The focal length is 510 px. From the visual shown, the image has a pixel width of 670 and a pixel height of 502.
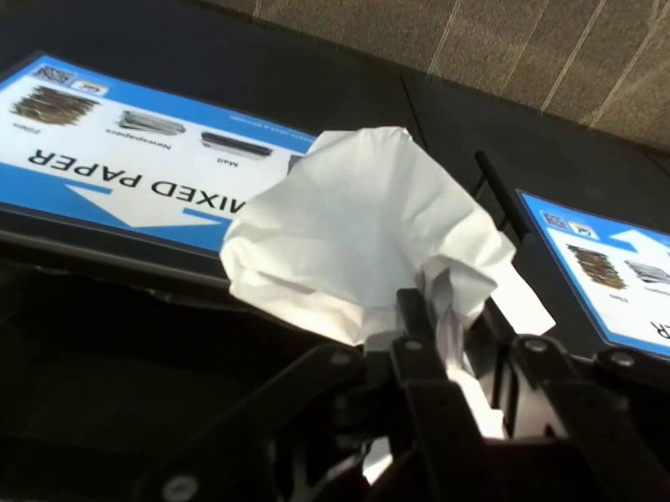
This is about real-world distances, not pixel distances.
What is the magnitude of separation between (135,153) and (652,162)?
0.835 meters

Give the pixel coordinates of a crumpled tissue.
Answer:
(357, 222)

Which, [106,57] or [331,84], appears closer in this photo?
[106,57]

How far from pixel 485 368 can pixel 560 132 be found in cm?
78.8

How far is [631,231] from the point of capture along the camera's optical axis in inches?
22.07

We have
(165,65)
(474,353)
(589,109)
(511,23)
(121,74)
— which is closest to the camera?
(474,353)

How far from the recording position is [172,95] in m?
0.475

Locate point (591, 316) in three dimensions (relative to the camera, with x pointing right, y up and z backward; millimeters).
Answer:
(200, -51, -391)

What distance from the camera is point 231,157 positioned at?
1.361 feet

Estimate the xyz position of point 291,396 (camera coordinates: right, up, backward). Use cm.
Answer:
(-0.9, -3.0, -10.5)

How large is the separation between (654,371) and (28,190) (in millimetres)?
327

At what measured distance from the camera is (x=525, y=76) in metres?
0.882

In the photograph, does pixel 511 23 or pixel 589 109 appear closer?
pixel 511 23

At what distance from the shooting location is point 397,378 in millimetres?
112

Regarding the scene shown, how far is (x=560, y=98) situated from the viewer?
903 mm

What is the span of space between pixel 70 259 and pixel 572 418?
10.87 inches

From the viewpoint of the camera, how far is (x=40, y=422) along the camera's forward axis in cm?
49.0

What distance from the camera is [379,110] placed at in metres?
0.616
